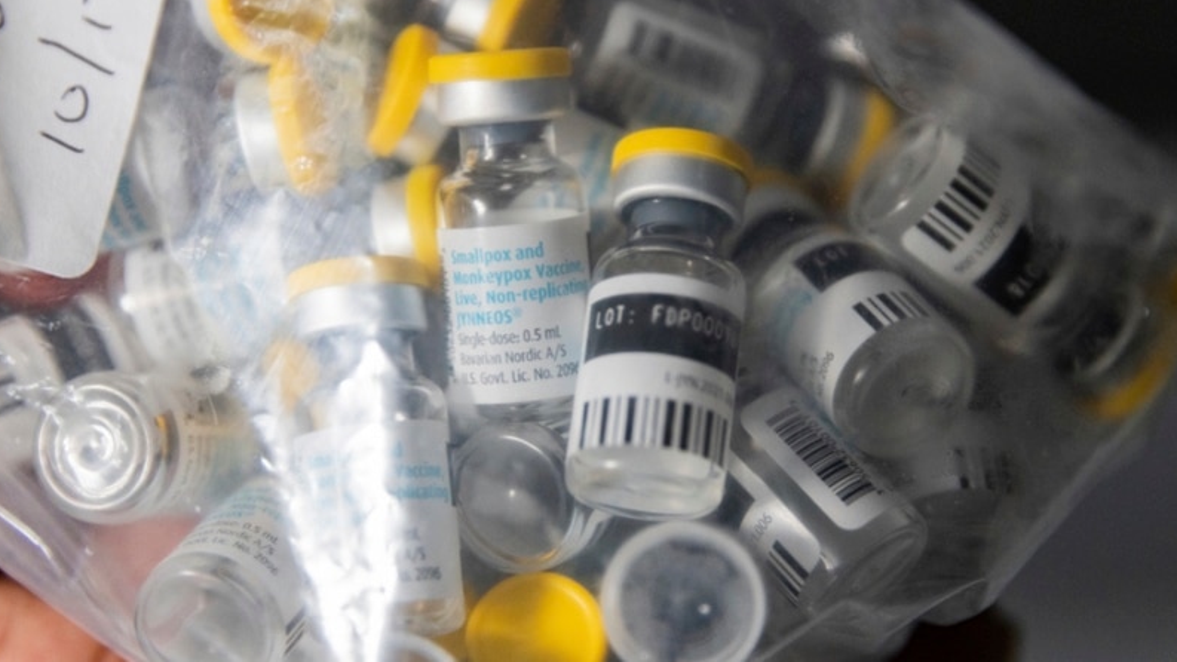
Operator: What is the depth value of the vaccine vial located at (662, 333) in mm? Write numbers in words.
Robot: one hundred seventy-four millimetres
Operator: I want to know how far the yellow flip-top cap located at (356, 273) is from the camera. I need it in mm. Write numbers in words.
Robot: one hundred eighty-one millimetres
Operator: How far into the scene is the surface at (900, 98), counting from the camera in mm? Write numbers in words.
Robot: one hundred ninety-eight millimetres
Operator: Work out how far the vaccine vial located at (662, 333) is from the yellow flip-top cap located at (356, 273). I need it in mm. Write numbers in words.
Robot: thirty-two millimetres
Operator: Depth estimate for the surface at (385, 132), please. I need it in mm. Write numbers in words.
Robot: one hundred ninety-three millimetres
Operator: In this picture, how far from the camera is the surface at (1143, 383) in mm? Write numbers in words.
Robot: one hundred ninety-one millimetres
